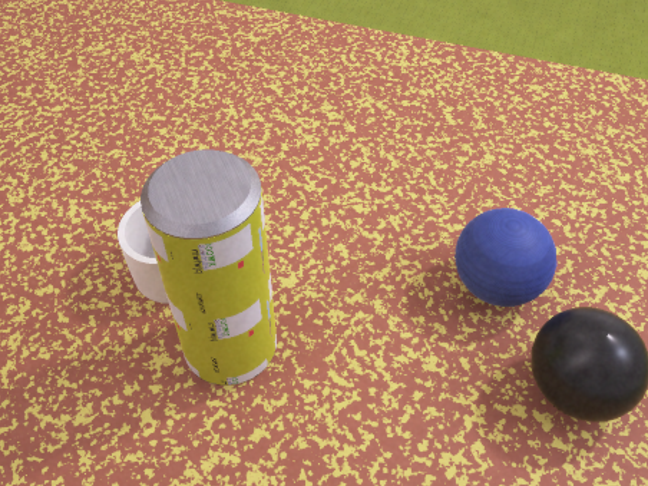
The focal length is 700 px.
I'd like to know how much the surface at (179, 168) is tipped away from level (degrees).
0 deg
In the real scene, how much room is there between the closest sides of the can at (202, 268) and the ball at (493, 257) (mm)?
109 mm
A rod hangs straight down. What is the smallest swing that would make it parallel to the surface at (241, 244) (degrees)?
0 deg
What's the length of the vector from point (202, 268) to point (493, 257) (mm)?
166 mm
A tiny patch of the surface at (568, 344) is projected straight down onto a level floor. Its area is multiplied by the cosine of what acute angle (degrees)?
37 deg
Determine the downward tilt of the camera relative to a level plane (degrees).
51 deg
